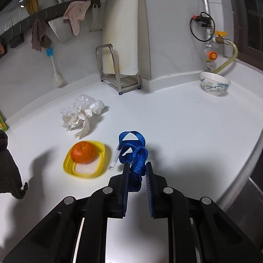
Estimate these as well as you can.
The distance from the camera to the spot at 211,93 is 339 mm.
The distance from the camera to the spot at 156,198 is 70 mm.
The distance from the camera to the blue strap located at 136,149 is 128 mm.
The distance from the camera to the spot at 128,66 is 289 mm.
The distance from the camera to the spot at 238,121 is 238 mm.
